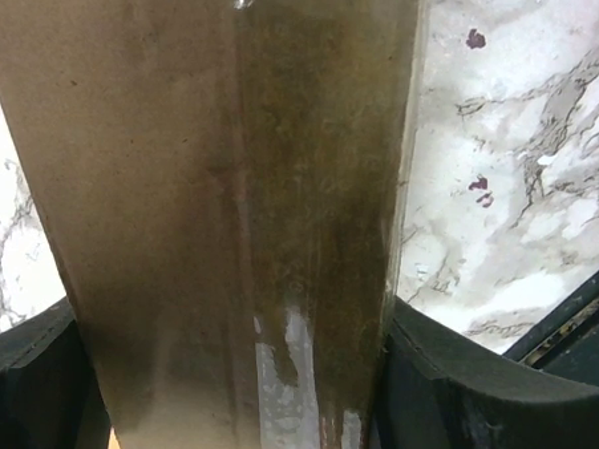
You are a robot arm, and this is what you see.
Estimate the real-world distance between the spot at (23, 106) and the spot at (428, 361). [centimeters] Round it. Looks like 7 centimeters.
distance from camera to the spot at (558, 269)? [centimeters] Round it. It's about 32 centimeters away.
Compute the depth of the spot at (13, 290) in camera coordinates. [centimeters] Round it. Roughly 37 centimeters.
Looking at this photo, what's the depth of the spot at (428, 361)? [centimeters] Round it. Roughly 8 centimeters.
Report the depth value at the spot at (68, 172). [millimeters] Around 82 millimeters.
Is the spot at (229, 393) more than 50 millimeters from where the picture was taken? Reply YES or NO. YES.
